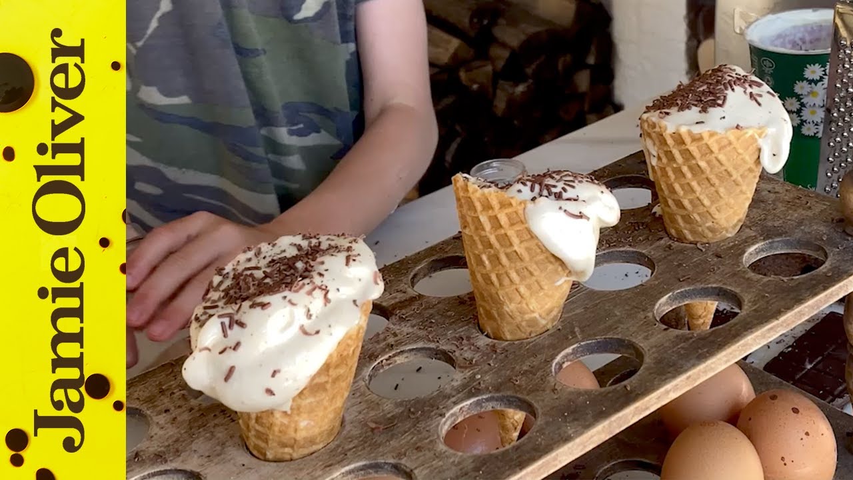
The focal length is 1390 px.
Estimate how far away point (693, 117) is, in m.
0.654
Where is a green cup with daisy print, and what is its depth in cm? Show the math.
Location: (797, 79)
Opposite edges: (788, 11), (809, 188)
Size in pixels = sqrt((809 - 788)^2 + (188 - 11)^2) = 178 px
Real size ≈ 11.6 cm
Distance from the camera = focal length * real size / size in pixels = 1390 * 11.6 / 178 = 90.6 cm
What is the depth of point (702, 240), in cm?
67.1
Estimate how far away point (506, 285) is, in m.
0.615
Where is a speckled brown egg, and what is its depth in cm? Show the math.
Location: (710, 401)
Opposite edges: (664, 423), (751, 383)
Size in pixels = sqrt((751 - 664)^2 + (423 - 383)^2) = 96 px
Real size ≈ 5.0 cm
Distance from the camera = focal length * real size / size in pixels = 1390 * 5.0 / 96 = 72.4 cm
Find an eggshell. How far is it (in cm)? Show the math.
Location: (712, 455)
Opposite edges: (666, 455), (758, 455)
Size in pixels = 758 - 666 = 92 px
Real size ≈ 4.4 cm
Distance from the camera = focal length * real size / size in pixels = 1390 * 4.4 / 92 = 66.5 cm
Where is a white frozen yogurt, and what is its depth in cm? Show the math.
Location: (277, 319)
Opposite edges: (200, 391), (362, 242)
Size in pixels = sqrt((362 - 200)^2 + (391 - 242)^2) = 220 px
Real size ≈ 8.8 cm
Distance from the camera = focal length * real size / size in pixels = 1390 * 8.8 / 220 = 55.6 cm
